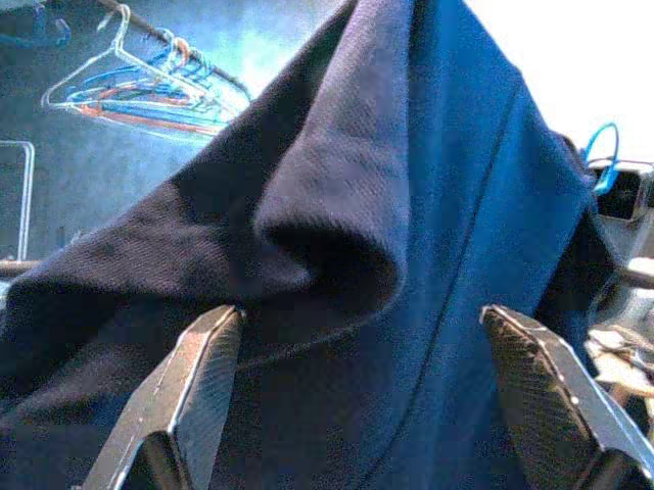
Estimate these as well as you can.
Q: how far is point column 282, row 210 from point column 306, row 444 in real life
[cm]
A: 6.4
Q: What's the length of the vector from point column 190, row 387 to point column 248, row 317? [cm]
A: 2.6
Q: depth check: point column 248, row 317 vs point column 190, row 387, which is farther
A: point column 248, row 317
